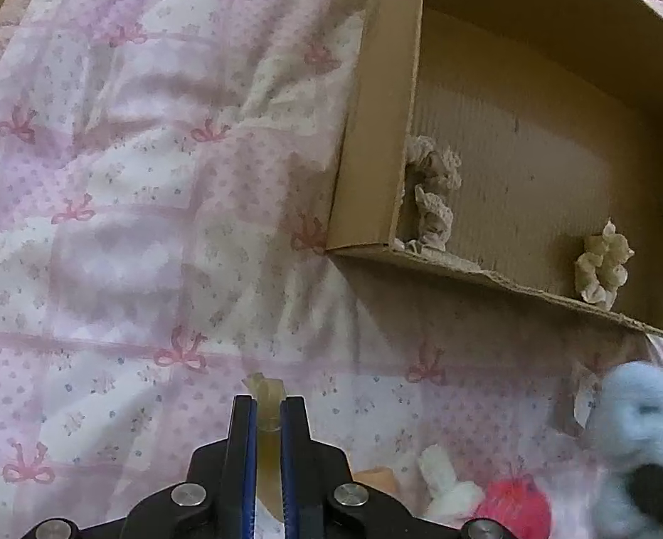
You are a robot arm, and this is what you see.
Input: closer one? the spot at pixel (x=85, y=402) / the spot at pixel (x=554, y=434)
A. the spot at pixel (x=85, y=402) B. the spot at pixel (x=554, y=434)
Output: A
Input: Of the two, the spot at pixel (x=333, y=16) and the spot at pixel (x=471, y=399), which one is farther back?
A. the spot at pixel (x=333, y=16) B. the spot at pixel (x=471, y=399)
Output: A
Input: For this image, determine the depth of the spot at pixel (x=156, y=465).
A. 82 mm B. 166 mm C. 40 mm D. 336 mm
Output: B
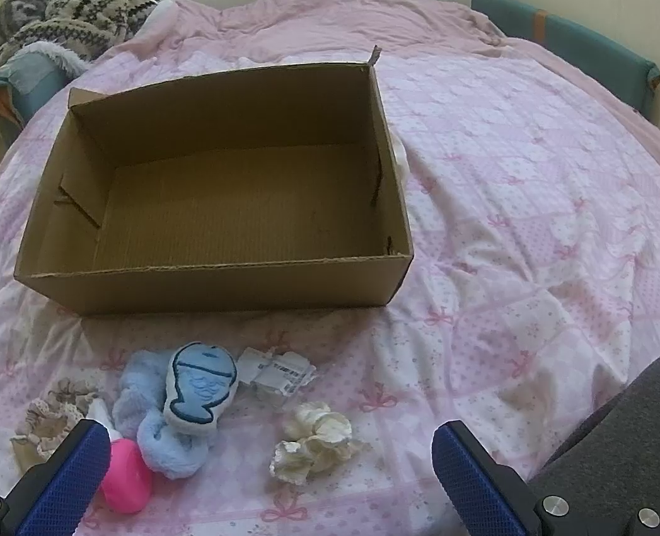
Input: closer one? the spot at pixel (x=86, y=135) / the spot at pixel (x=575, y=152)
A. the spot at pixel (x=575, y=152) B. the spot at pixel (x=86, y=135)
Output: B
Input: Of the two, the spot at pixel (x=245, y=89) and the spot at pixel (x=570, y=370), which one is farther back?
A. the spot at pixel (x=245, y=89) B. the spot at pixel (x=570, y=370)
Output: A
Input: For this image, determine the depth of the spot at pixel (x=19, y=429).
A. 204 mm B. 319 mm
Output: A
